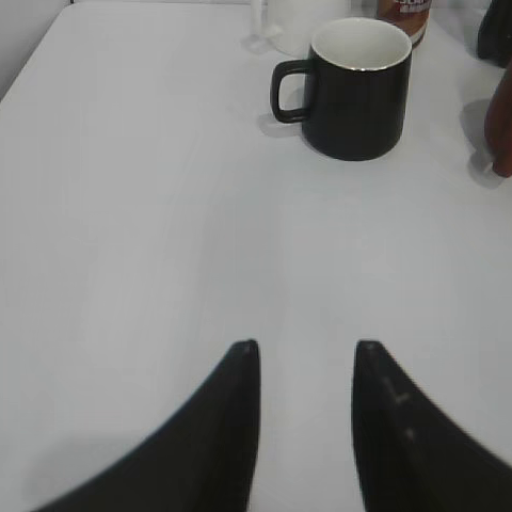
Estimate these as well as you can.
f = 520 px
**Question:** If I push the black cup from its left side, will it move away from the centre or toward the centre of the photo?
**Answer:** away from the centre

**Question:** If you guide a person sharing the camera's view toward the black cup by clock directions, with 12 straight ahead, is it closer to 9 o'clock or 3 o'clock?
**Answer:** 3 o'clock

